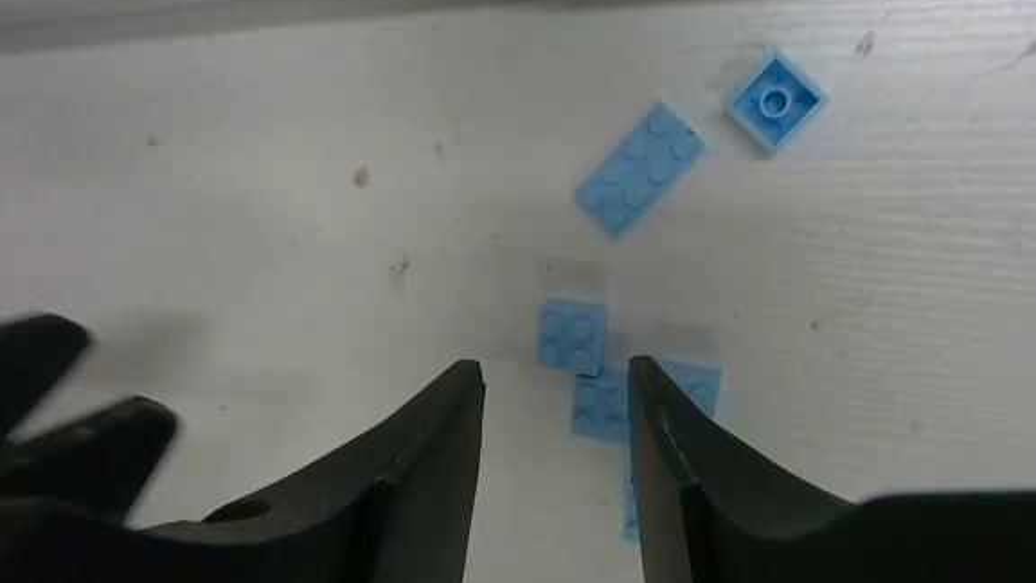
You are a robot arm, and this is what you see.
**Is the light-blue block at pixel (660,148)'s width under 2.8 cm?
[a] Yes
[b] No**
a

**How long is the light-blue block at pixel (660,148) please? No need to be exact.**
3 cm

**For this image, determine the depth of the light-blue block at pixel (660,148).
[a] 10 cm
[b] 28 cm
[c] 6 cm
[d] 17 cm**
d

